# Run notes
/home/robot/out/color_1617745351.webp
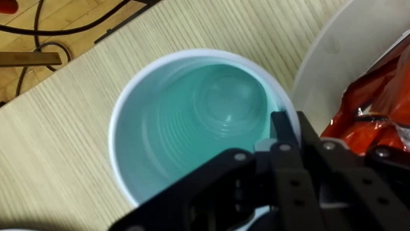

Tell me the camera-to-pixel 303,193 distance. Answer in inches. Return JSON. {"result_in": 3.7}
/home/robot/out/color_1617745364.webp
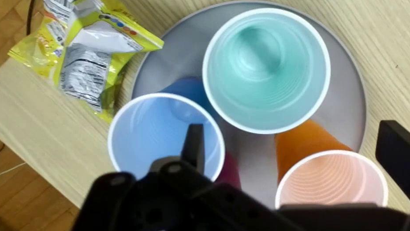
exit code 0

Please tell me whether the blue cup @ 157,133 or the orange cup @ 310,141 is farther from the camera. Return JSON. {"result": "blue cup"}
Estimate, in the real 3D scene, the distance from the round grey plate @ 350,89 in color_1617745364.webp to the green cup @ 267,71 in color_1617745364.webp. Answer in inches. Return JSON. {"result_in": 3.7}
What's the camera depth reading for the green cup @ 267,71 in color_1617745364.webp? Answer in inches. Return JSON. {"result_in": 13.7}
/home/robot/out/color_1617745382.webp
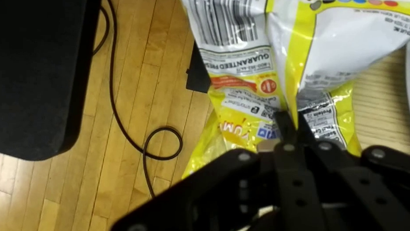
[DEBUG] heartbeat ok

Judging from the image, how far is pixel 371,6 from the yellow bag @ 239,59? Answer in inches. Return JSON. {"result_in": 2.4}
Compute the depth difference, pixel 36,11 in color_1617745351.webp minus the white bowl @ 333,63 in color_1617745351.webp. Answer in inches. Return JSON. {"result_in": 34.8}
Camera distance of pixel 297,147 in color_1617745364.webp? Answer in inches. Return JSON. {"result_in": 11.2}
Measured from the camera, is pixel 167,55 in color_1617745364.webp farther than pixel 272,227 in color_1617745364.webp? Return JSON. {"result": true}
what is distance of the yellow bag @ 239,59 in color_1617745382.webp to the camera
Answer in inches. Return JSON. {"result_in": 6.0}
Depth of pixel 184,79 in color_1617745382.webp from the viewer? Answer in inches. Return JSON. {"result_in": 38.0}
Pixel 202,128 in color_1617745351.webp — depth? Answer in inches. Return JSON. {"result_in": 10.1}
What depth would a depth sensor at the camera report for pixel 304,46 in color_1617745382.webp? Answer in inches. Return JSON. {"result_in": 5.5}
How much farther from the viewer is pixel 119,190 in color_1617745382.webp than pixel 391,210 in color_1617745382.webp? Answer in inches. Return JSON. {"result_in": 38.6}
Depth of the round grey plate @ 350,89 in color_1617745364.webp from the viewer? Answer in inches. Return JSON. {"result_in": 13.6}
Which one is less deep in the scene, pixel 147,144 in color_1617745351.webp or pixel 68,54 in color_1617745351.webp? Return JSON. {"result": "pixel 147,144 in color_1617745351.webp"}
